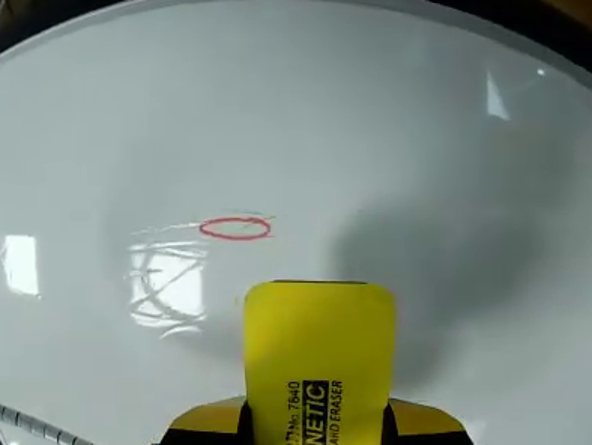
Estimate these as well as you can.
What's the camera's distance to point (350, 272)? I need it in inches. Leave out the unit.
6.6
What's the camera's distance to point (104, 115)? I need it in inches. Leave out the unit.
6.9
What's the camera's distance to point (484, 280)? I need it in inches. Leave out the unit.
6.4
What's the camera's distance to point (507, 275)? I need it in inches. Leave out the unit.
6.3
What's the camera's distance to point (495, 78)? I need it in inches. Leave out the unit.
6.1
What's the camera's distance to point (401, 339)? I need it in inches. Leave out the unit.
6.6
